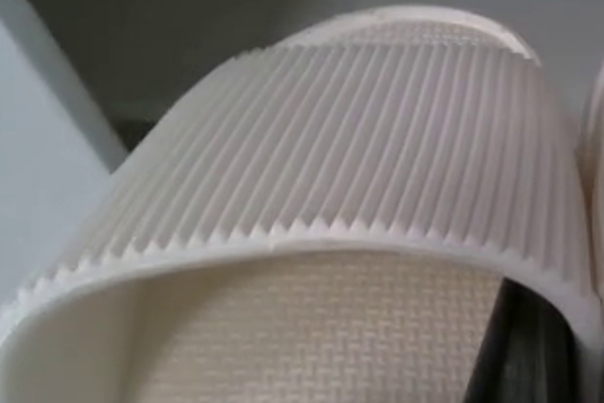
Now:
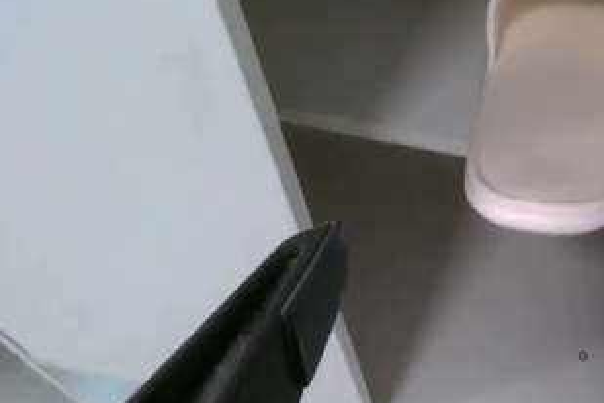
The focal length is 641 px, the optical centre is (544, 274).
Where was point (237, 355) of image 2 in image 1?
on the gripper
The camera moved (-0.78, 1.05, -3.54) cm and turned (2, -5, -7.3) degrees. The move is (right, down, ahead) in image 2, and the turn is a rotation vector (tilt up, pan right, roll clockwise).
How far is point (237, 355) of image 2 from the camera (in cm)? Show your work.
In image 1: it moves with the camera, so can't triangulate
Depth by eye ~ 8.8 cm
